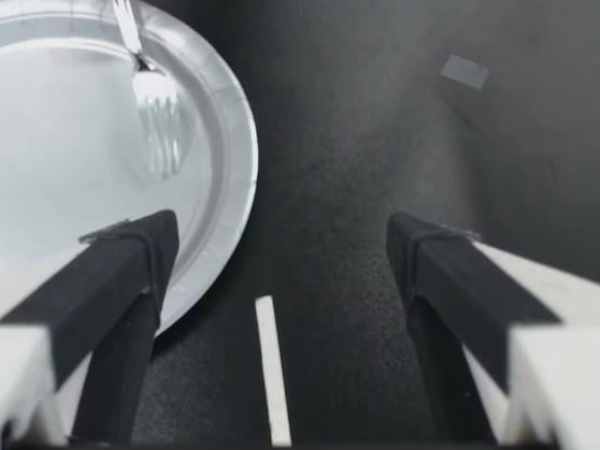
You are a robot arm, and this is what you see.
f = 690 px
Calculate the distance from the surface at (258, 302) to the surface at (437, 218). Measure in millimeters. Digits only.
114
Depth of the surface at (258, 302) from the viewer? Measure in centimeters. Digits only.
36.6
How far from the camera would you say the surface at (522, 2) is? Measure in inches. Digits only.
18.7
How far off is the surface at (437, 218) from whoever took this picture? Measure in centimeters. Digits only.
39.5
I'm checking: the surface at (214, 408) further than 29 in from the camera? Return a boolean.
False
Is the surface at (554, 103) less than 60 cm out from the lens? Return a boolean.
True
